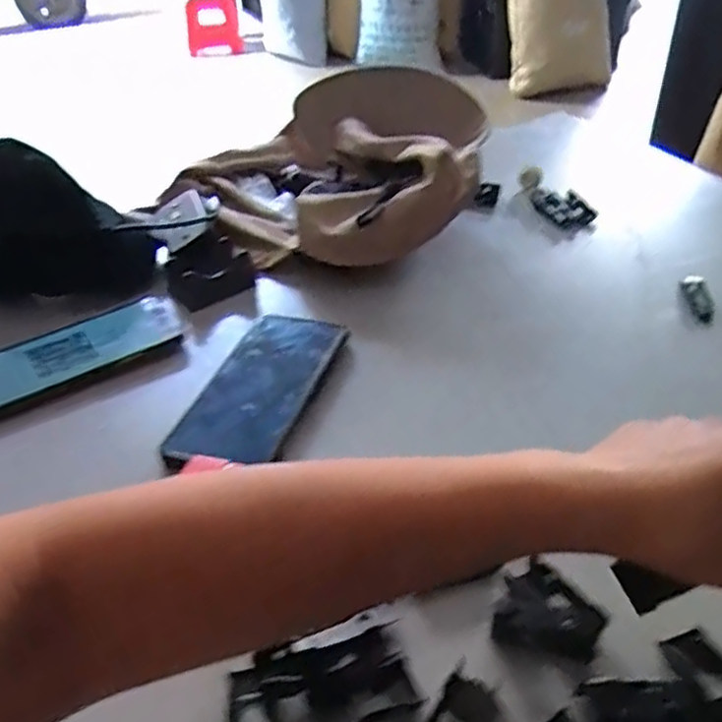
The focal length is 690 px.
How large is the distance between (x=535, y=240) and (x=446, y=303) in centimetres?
14.7

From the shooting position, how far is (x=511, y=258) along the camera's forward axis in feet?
2.130

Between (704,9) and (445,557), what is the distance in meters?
1.746

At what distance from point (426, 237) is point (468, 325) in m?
0.090

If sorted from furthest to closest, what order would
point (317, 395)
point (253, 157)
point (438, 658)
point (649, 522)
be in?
point (253, 157)
point (317, 395)
point (438, 658)
point (649, 522)

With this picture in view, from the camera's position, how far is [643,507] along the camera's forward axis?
0.255 metres

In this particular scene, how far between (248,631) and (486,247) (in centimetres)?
48.7

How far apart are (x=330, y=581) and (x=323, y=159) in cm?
61.0

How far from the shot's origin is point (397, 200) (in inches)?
23.39

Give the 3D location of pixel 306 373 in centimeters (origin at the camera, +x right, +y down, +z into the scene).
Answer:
(-4.0, 0.9, 50.8)

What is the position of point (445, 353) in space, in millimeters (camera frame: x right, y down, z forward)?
(71, -6, 581)

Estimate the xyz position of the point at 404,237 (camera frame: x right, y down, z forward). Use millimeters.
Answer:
(39, -109, 607)

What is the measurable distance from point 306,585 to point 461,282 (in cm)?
41.3

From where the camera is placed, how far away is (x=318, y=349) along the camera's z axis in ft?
1.743

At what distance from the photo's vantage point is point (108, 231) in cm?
61.7

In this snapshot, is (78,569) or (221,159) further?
(221,159)

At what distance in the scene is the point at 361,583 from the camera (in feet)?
0.822

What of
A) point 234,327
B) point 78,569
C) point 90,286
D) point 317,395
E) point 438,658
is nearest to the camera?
point 78,569

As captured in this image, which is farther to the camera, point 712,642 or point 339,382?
point 339,382

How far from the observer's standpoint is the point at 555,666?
34.0 centimetres

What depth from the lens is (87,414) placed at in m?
0.517

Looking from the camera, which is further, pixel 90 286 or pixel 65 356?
pixel 90 286

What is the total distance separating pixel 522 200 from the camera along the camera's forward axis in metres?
0.738
